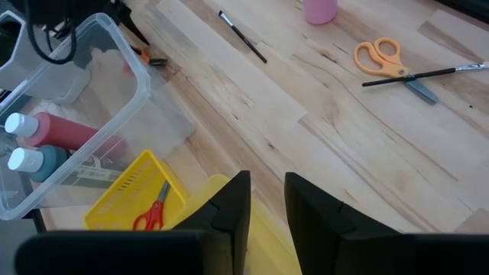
Operator: With left and right reversed by mistake, which of the orange-handled scissors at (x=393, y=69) or the pink bottle at (x=319, y=15) would be picked as 'the one on the right'?
Robot: the pink bottle
Operator: If a hand at the photo's centre retreats from the orange-handled scissors, does it go right or left?
Robot: left
Operator: To push the white cap at (x=26, y=160) off the nearer of the photo's left and right edges, which side of it do I poke, right or left?
Robot: right
Operator: Sweeping a sheet leftward across the whole view, which ends up covered last: the pink bottle at (x=319, y=15) or the white cap at (x=26, y=160)?
Robot: the white cap
